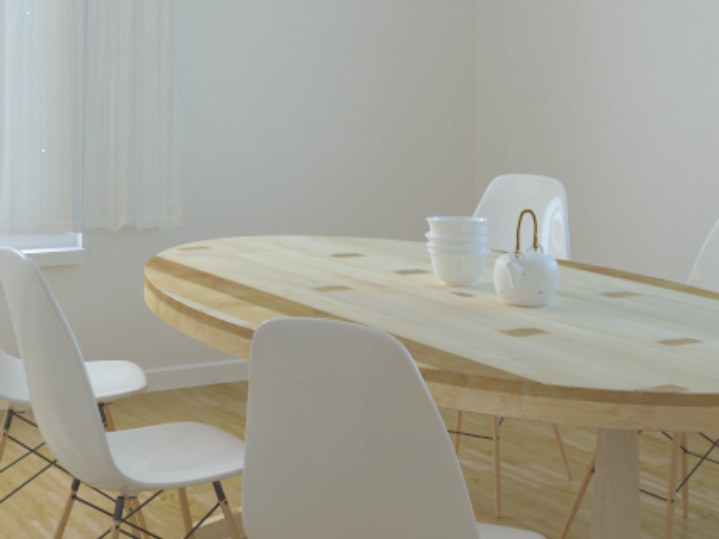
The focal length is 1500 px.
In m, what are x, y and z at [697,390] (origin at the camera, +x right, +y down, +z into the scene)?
(0.57, 0.20, 2.58)

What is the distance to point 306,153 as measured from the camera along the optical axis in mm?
5913

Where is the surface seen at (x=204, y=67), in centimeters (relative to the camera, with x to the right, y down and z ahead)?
(-58, -76, 564)

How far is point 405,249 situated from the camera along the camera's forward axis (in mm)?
4248

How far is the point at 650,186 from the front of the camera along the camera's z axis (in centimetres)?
537

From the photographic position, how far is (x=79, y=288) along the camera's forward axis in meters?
5.53

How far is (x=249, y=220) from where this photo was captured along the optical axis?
583 centimetres

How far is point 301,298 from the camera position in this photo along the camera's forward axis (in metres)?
3.44

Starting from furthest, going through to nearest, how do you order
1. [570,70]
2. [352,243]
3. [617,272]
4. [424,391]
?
[570,70], [352,243], [617,272], [424,391]

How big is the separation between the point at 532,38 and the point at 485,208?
143 centimetres

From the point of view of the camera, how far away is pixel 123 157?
541 centimetres

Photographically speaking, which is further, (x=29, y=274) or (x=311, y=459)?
(x=29, y=274)

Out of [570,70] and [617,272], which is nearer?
[617,272]

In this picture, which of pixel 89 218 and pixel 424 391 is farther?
pixel 89 218

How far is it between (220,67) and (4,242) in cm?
100

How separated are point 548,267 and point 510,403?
737mm

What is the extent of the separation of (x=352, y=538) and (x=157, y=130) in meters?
3.38

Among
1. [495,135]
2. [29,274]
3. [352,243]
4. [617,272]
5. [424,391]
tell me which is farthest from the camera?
[495,135]

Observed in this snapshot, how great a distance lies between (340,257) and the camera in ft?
13.4

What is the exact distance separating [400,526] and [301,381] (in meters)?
0.26

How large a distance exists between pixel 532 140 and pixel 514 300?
8.83 feet

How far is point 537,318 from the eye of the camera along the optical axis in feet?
10.6

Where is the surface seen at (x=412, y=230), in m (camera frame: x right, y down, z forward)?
(0.22, -0.16, 6.21)
